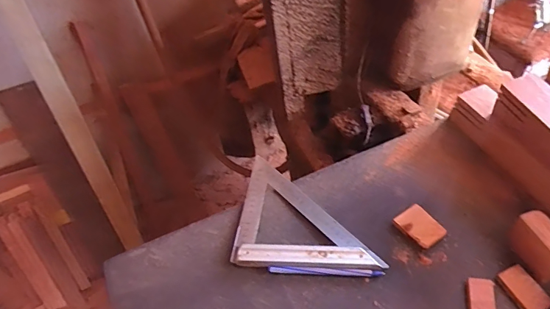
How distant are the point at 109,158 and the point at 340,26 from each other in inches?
38.01

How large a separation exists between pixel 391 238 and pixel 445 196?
0.104 meters

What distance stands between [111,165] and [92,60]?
35.9 cm

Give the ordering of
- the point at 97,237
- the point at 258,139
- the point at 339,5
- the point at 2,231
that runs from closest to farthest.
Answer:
the point at 339,5
the point at 2,231
the point at 97,237
the point at 258,139

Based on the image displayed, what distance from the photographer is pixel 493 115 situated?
0.574 meters

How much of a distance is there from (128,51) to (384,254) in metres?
0.980

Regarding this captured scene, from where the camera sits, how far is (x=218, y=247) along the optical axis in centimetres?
55.1

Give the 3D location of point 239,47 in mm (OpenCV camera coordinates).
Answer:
(-94, -295, 1173)

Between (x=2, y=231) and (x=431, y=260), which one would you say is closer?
(x=431, y=260)

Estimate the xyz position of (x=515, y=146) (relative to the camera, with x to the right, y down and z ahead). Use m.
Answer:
(0.323, -0.010, 0.531)

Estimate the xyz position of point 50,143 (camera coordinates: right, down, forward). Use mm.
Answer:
(-622, -32, 1246)

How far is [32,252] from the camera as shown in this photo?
4.248ft

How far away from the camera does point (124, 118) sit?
1.366 meters

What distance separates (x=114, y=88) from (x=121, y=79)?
35mm

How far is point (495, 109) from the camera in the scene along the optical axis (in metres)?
0.570

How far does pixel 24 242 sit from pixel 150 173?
0.419m

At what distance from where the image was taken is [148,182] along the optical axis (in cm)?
154.7

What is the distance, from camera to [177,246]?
0.557m

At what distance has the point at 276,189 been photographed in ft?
1.961

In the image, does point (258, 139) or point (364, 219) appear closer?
point (364, 219)

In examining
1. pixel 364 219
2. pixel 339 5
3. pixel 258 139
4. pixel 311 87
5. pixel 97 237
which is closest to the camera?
pixel 364 219

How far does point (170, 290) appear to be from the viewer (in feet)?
1.680
